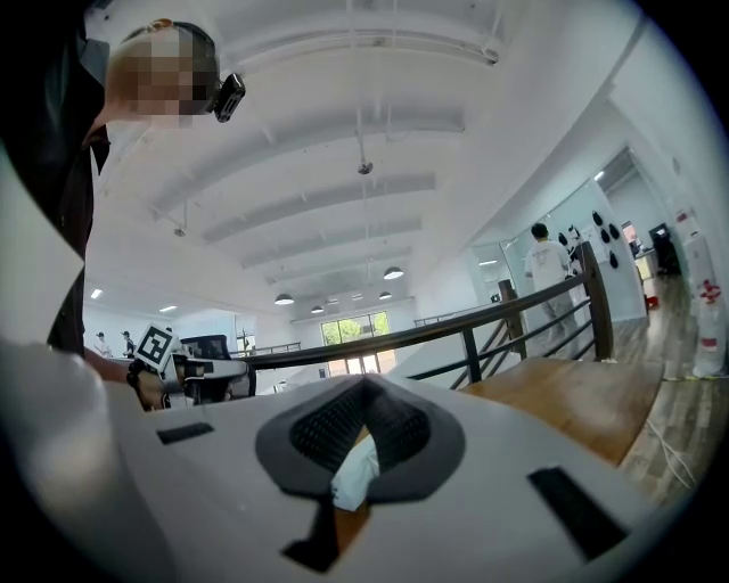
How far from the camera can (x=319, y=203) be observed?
3353 mm

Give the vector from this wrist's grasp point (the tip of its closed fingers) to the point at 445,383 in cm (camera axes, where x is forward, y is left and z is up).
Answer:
(196.4, -114.4, -128.5)

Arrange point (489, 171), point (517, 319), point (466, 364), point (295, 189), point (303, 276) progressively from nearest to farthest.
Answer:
point (466, 364)
point (489, 171)
point (517, 319)
point (295, 189)
point (303, 276)

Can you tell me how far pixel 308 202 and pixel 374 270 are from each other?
3656 mm

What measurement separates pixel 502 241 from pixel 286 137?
5189 mm

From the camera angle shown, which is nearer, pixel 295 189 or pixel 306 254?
pixel 295 189

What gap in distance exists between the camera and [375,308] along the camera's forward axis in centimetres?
673.0

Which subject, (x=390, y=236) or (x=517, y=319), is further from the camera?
(x=390, y=236)

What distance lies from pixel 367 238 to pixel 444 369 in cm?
430.2

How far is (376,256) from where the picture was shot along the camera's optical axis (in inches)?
231.10

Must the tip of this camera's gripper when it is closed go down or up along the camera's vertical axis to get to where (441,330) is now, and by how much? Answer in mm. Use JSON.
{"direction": "down", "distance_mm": 162}

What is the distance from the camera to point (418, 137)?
2014mm

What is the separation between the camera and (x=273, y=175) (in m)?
2.504

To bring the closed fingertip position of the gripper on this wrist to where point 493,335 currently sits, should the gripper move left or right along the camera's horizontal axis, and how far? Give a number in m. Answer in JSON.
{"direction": "right", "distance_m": 1.925}

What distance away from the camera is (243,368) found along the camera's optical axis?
24.3 centimetres

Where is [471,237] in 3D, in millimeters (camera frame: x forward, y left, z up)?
(2737, -1927, 901)

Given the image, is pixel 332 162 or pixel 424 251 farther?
pixel 424 251

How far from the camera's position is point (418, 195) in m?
3.634

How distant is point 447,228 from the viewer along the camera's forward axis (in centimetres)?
346.8

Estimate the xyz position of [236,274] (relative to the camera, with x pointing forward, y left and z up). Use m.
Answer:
(4.543, 3.928, 0.377)

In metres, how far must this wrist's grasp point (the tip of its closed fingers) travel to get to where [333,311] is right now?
6.791

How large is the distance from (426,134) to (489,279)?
3.717 m

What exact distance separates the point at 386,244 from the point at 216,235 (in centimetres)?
478.0

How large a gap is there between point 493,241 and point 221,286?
7572 mm

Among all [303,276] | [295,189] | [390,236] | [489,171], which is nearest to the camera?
[489,171]

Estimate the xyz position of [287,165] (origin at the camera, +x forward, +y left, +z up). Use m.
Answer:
(2.391, 1.293, 2.055)

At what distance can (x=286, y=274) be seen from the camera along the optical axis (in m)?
5.681
